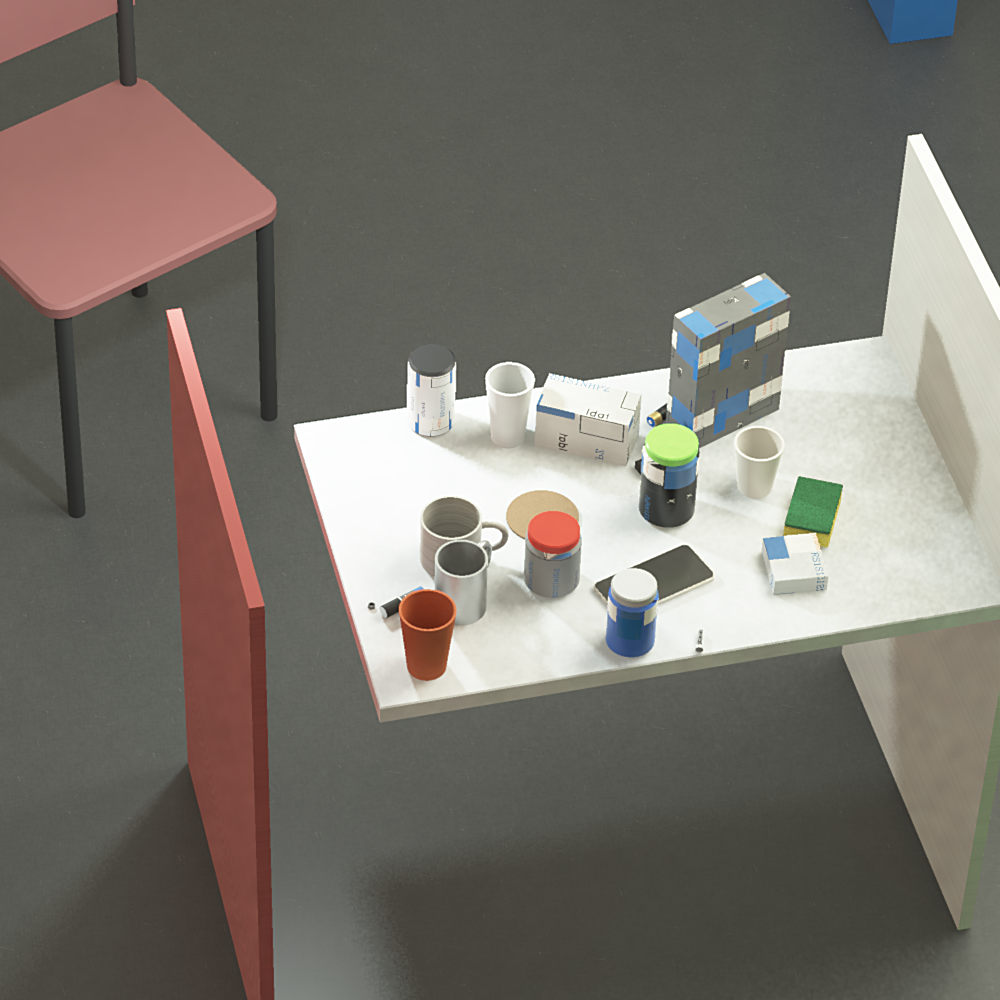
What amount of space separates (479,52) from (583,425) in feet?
6.30

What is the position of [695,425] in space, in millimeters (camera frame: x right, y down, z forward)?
(271, -103, 5380)

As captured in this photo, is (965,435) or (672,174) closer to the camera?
(965,435)

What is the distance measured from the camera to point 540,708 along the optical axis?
5.99 meters

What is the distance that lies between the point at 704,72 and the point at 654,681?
4.983 ft

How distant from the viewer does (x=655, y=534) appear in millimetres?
5299

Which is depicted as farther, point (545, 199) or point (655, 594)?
point (545, 199)

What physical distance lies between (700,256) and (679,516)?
1.53 metres

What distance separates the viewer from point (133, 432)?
20.995 feet

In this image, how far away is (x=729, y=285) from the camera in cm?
669.5

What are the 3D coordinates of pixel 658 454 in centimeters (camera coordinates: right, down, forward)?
(21.3, -6.1, 522.0)

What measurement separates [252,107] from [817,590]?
2.15 meters

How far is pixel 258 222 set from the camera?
6.10 m

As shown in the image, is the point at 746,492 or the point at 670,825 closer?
the point at 746,492

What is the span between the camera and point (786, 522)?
17.314 feet

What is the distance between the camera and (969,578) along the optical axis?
17.240 feet

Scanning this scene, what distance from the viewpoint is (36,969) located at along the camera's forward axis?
5604 mm

